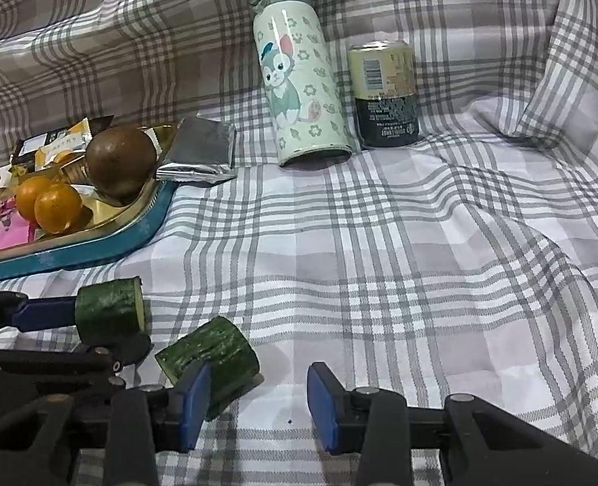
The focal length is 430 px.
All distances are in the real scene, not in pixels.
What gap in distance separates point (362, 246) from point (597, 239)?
0.162 meters

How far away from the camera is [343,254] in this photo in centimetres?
26.9

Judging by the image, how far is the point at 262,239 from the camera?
11.50 inches

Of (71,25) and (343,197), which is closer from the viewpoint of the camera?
(343,197)

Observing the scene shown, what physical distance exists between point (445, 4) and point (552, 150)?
0.510 feet

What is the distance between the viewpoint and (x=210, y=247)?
28.6 cm

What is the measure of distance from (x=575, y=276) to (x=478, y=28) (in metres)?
0.251

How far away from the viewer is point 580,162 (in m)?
0.297

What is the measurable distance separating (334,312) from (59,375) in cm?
14.2

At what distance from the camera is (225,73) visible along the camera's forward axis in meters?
0.437

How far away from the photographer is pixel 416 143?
37.4 cm

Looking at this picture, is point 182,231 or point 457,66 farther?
point 457,66

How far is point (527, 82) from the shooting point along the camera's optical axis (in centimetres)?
33.5

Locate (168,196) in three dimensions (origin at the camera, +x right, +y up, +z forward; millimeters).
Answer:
(-104, 38, 336)

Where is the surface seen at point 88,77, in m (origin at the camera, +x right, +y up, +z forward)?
(-0.233, 0.191, 0.423)

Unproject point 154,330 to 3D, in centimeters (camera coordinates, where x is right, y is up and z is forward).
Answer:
(-8.4, -5.1, 23.9)

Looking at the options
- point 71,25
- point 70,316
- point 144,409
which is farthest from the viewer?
point 71,25

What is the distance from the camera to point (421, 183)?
313mm

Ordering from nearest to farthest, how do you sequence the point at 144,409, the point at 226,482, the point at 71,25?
the point at 144,409 < the point at 226,482 < the point at 71,25

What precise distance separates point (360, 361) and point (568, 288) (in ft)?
0.363

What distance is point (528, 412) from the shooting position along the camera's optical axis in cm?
16.3

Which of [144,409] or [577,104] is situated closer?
[144,409]

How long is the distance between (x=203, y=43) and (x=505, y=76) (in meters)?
0.303
